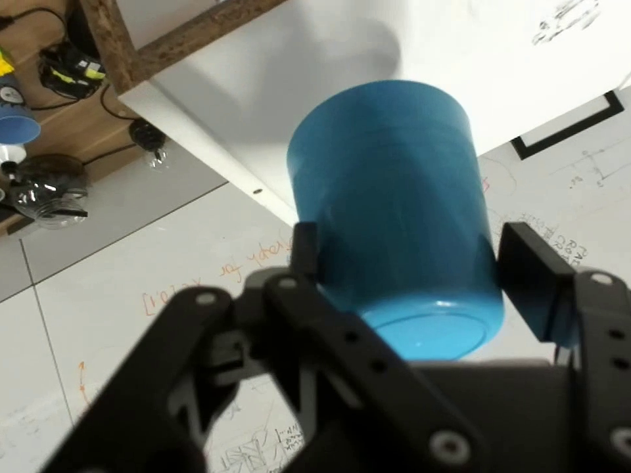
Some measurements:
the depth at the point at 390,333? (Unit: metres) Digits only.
0.143
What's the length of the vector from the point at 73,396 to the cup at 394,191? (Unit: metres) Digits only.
1.506
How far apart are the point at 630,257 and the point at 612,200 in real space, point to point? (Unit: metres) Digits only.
0.141
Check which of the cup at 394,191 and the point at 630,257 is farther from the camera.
point at 630,257
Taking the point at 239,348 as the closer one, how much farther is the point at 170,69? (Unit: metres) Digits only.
0.074
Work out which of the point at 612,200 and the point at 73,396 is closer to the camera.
point at 612,200
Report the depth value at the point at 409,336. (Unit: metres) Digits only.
0.146
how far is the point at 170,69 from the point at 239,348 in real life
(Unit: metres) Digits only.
0.124
